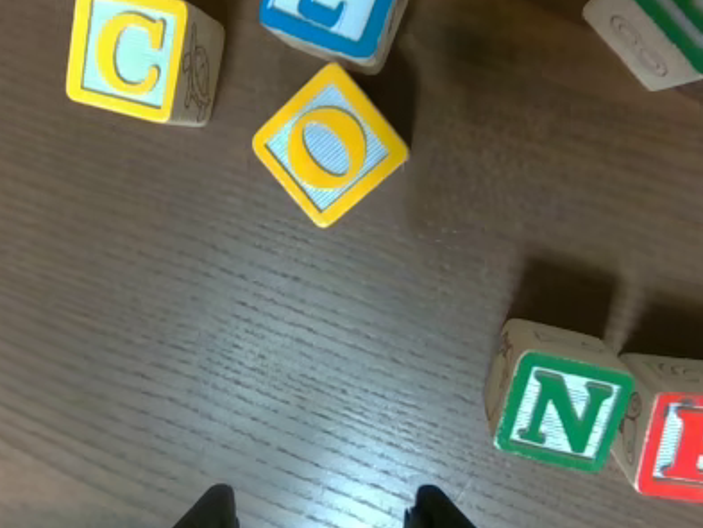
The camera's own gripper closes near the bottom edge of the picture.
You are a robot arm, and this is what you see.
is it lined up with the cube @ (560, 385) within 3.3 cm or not no
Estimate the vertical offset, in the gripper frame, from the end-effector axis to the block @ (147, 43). up by 0.069 m
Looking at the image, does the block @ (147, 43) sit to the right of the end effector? no
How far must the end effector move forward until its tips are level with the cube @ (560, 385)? approx. 0.057 m
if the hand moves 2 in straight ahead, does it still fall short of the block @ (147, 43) yes
